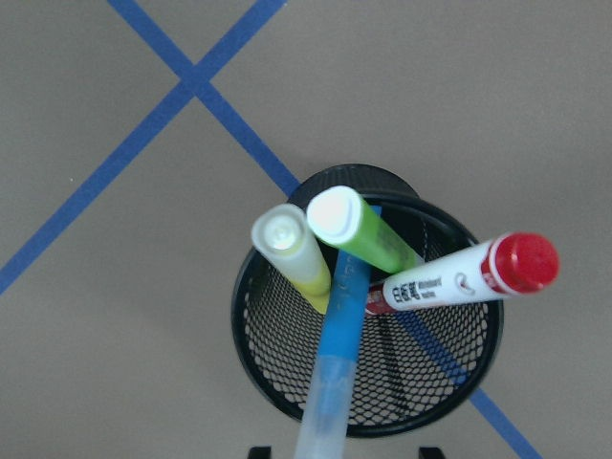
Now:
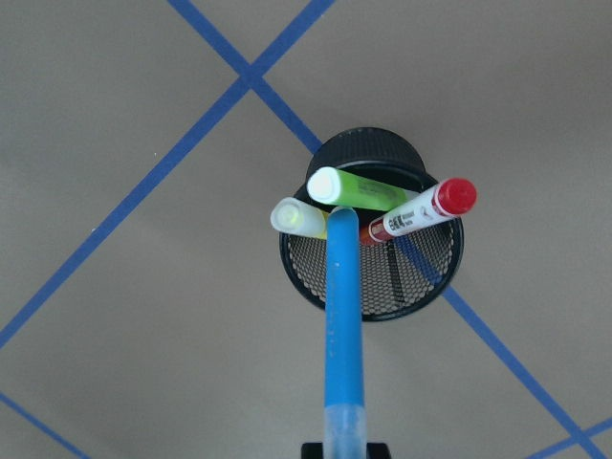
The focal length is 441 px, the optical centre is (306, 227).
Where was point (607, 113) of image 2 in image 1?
out of view
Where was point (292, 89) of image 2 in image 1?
[247, 97]
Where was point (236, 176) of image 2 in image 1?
[176, 209]
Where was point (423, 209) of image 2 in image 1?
moved
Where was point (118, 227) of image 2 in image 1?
[20, 276]
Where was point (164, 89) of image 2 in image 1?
[84, 96]
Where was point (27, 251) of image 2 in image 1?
out of view
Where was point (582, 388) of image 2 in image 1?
out of view
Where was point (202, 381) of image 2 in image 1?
out of view
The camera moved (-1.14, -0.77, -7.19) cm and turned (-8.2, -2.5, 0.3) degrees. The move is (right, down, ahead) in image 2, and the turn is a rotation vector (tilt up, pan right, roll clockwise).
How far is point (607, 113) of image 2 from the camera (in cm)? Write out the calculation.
Match in image 1: out of view, so can't triangulate
Depth ≈ 26.8 cm
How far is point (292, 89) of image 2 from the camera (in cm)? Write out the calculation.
Match in image 1: (247, 97)
Lens distortion: small
Corrected for the turn = (247, 97) rotated by (8.2, 2.5, -0.3) degrees = (263, 26)
Disparity in y = 26 - 89 = -63 px
Pixels from centre = 26 - 227 = -201 px
Depth = (focal length * move down - pixels from centre * move ahead) / disparity = (441 * (-0.77) - (-201) * (-7.19)) / (-63) = (-339.57 - 1445.19) / (-63) = -1784.76 / (-63) = 28.3 cm
